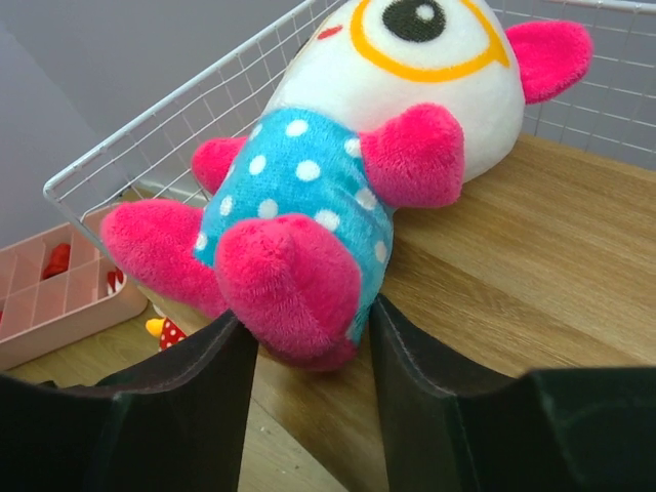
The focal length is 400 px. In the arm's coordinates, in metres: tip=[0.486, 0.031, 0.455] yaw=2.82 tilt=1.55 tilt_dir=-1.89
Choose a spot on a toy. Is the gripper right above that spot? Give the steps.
Toy: at (338, 174)
Spot straight below the gripper: (314, 301)
Offset right in the picture ≈ 0.017 m
Offset up in the picture ≈ 0.015 m
Picture right, in the arm's axes = (cos(yaw), sin(yaw)) = (cos(2.82), sin(2.82)) = (-0.949, 0.316)
Picture up, in the arm's axes = (-sin(yaw), cos(yaw)) = (-0.316, -0.949)
Move = offset right × picture right + offset up × picture up = 0.017 × (-0.949, 0.316) + 0.015 × (-0.316, -0.949) = (-0.021, -0.009) m
Goal = tip + move = (0.486, 0.031) + (-0.021, -0.009) = (0.465, 0.022) m
Length of the move = √((-0.021)² + (-0.009)²) = 0.023 m
Lined up (within 0.02 m)? 0.023 ≥ 0.02, so no
